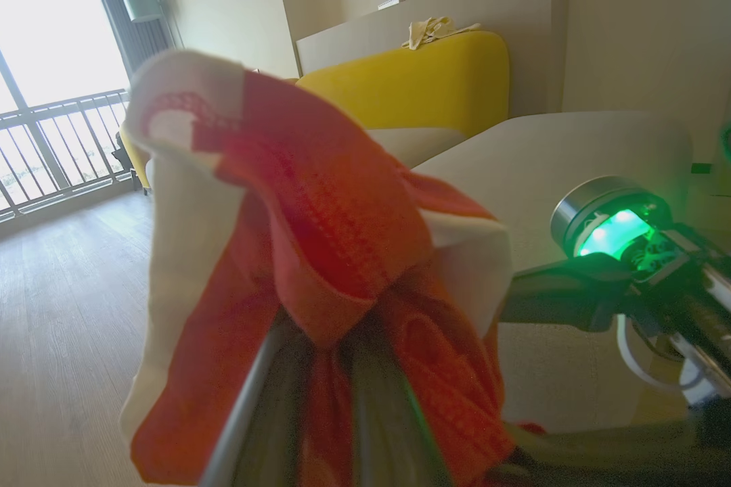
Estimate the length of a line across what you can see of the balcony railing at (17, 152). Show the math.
Actual span ~ 77.0 cm
Edge pixels: (8, 113), (30, 205)
Apparent span = sqrt((30 - 8)**2 + (205 - 113)**2) = 95 px
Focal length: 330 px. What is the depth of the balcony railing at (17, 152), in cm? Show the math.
Distance = focal length * actual span / apparent span = 330 * 77.0 / 95 = 267.5 cm
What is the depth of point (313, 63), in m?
1.972
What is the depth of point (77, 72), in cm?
286.1
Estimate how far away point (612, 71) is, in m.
1.163
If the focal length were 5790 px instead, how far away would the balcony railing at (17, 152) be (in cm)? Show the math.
Distance = focal length * actual span / apparent span = 5790 * 77.0 / 95 = 4692.9 cm
